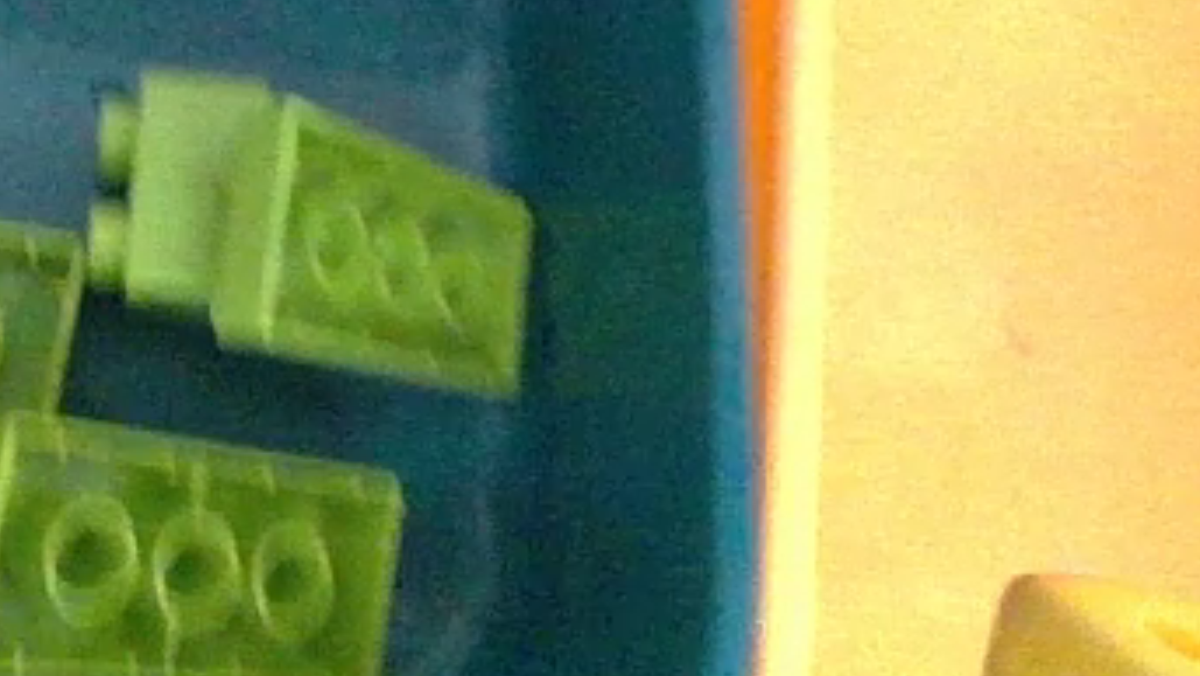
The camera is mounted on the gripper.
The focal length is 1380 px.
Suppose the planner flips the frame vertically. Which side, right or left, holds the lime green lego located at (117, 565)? Left.
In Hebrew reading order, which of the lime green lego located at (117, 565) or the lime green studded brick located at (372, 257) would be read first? The lime green studded brick.
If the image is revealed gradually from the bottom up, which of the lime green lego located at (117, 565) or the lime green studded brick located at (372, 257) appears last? The lime green studded brick.
